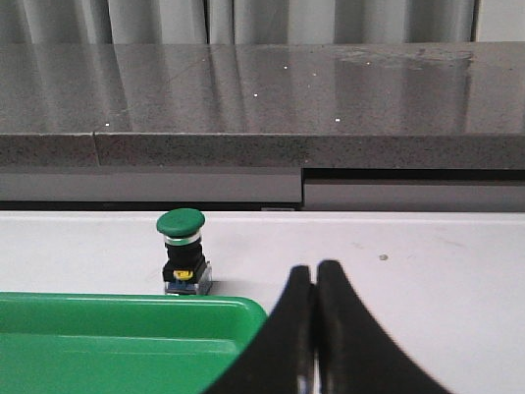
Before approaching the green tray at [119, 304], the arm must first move 15.2 centimetres to the left and 15.8 centimetres down.
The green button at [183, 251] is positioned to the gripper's left.
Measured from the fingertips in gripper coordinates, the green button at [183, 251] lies 10.7 centimetres to the left, 12.9 centimetres down and 24.2 centimetres forward.
